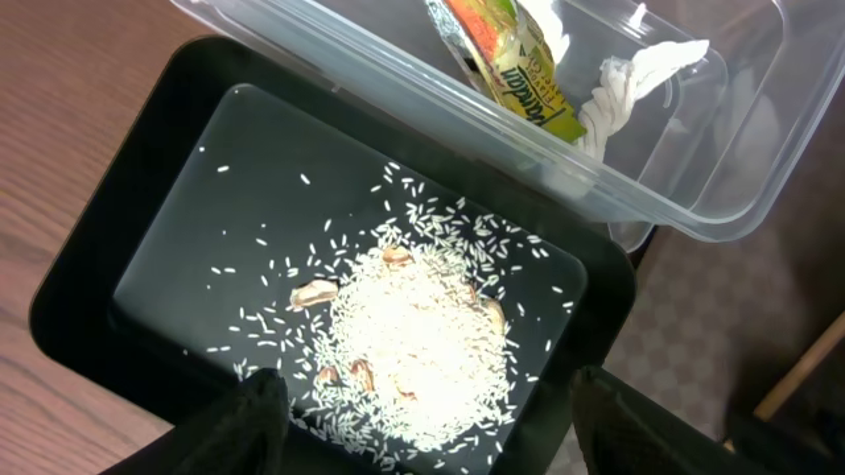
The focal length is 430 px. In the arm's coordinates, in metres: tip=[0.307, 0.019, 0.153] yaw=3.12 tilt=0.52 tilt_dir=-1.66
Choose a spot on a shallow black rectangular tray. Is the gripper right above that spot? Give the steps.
Shallow black rectangular tray: at (173, 251)
Spot straight below the gripper: (413, 312)
Error right in the image ≈ -0.145 m
Error up in the image ≈ 0.033 m
Image right, in the arm's axes = (cos(yaw), sin(yaw)) = (cos(3.12), sin(3.12)) = (-1.000, 0.022)
Image up, in the arm's axes = (-sin(yaw), cos(yaw)) = (-0.022, -1.000)
Move = error right × image right + error up × image up = -0.145 × (-1.000, 0.022) + 0.033 × (-0.022, -1.000) = (0.144, -0.036) m
Target = tip + move = (0.307, 0.019) + (0.144, -0.036) = (0.451, -0.017) m
Length of the move = √(0.144² + (-0.036)²) = 0.148 m
Lined up (within 0.02 m)? 0.148 ≥ 0.02, so no
